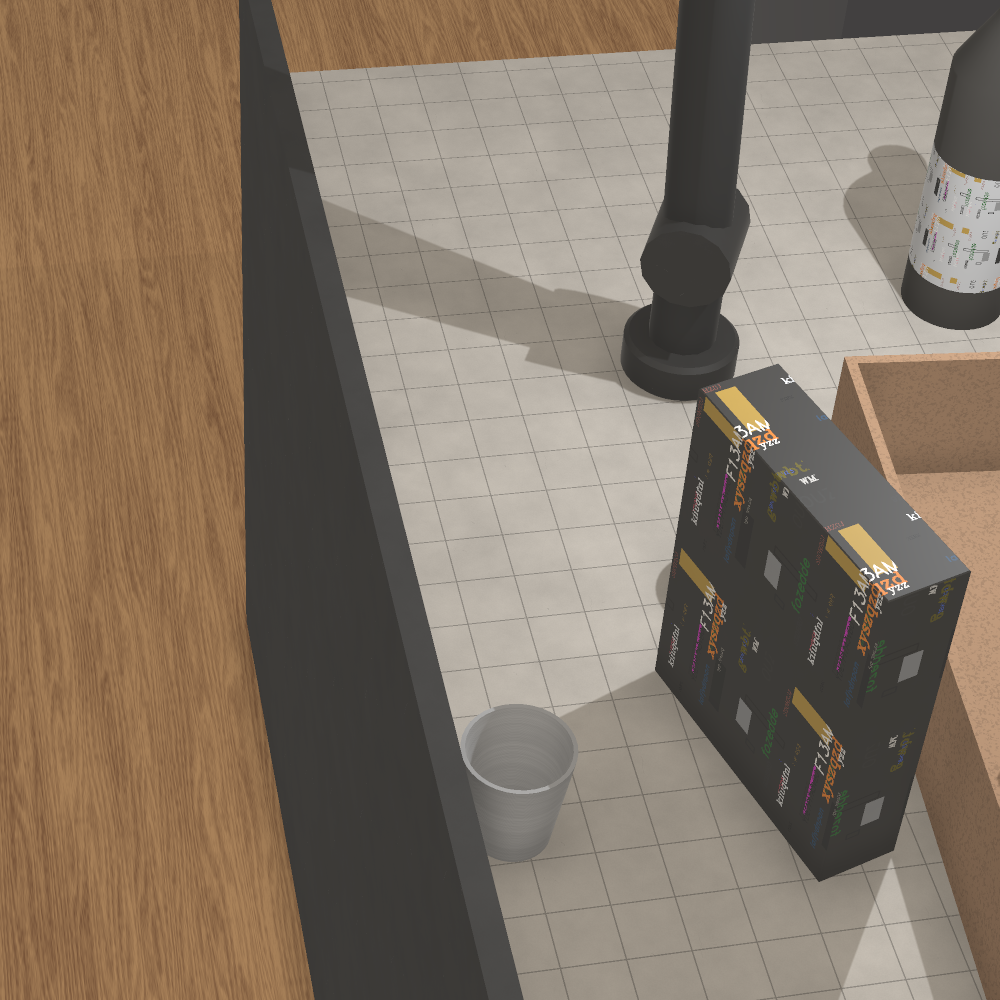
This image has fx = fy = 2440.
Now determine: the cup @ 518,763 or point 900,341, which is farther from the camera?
point 900,341
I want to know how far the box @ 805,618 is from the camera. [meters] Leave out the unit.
1.54
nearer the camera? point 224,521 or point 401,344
point 401,344
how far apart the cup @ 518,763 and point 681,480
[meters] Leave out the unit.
0.35
